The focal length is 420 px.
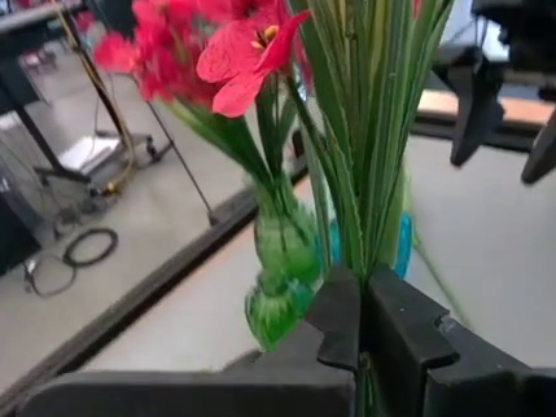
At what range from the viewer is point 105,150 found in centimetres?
313.7

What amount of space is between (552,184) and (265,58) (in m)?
0.513

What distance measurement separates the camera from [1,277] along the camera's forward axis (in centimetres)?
243.6

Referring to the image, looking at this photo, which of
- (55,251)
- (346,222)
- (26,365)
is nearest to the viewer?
(346,222)

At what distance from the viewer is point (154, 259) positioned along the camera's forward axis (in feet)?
7.175

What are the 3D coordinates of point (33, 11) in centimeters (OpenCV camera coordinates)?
(-144.0, -116.9, 264.2)

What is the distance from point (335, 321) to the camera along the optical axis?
7.2 centimetres

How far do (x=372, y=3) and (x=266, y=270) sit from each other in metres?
0.350

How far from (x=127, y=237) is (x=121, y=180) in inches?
27.47

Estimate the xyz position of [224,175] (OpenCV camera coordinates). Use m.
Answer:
(-0.328, -0.208, 2.713)

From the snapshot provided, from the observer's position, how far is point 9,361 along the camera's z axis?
1.877 metres

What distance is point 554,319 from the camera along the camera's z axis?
348 mm

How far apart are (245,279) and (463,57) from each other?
32.8 centimetres

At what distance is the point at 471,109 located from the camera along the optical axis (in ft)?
1.058

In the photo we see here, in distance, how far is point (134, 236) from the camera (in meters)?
2.415

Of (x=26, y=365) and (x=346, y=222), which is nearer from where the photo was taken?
(x=346, y=222)

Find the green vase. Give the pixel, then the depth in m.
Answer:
(279,259), 0.420 m

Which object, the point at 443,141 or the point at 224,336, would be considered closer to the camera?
the point at 224,336
